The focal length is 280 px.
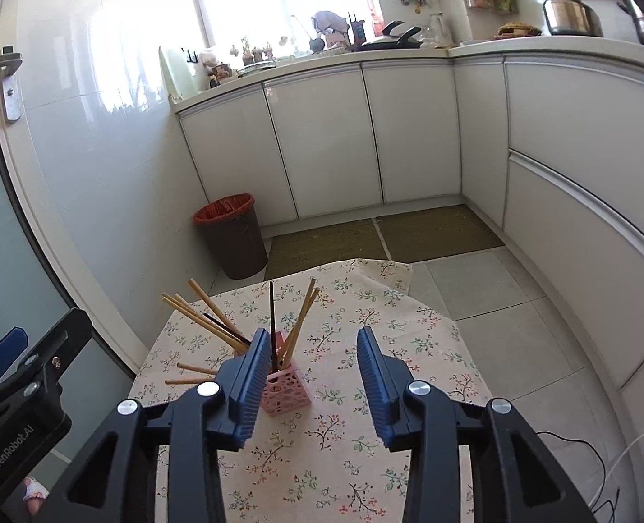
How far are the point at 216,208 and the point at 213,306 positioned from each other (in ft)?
3.026

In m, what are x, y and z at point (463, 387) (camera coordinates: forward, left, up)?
(0.331, -0.205, -0.179)

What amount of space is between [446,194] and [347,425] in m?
1.200

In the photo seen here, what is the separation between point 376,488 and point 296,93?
1.204m

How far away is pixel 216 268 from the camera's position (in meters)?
1.221

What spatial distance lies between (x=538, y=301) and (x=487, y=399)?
1.985 feet

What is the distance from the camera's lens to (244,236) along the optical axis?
1.057 m

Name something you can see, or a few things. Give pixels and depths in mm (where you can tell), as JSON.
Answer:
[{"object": "holder", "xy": [285, 387], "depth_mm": 332}, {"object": "black chopsticks", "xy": [273, 328]}]

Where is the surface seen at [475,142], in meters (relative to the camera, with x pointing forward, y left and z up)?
(0.943, -0.630, 0.490)

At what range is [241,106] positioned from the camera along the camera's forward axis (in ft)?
3.238

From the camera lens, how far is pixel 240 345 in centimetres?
34.6

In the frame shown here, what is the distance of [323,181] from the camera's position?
47.23 inches

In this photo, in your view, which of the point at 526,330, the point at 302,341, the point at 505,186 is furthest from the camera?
the point at 505,186

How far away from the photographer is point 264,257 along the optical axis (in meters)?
1.194

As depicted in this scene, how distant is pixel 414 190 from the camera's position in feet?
4.025

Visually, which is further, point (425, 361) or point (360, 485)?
point (425, 361)

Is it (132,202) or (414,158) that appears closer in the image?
(132,202)

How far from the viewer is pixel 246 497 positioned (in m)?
0.255
